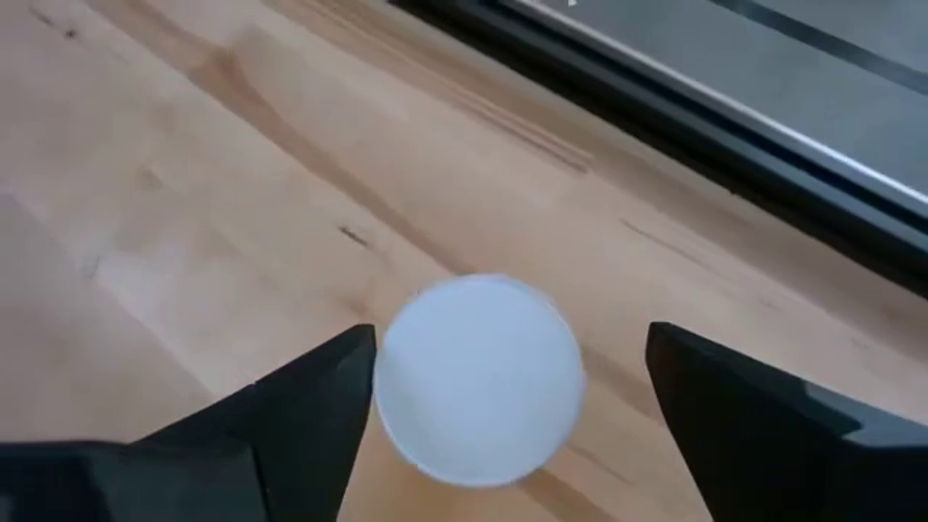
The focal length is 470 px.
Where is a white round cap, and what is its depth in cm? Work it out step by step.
Location: (479, 374)
Edges: (446, 281), (512, 480)
Apparent size = sqrt((512 - 446)^2 + (480 - 281)^2) = 210 px
Actual size ≈ 4.4 cm
Distance = focal length * actual size / apparent size = 470 * 4.4 / 210 = 9.8 cm
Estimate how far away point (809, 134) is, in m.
0.197
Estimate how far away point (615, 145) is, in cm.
20.1
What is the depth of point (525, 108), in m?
0.210
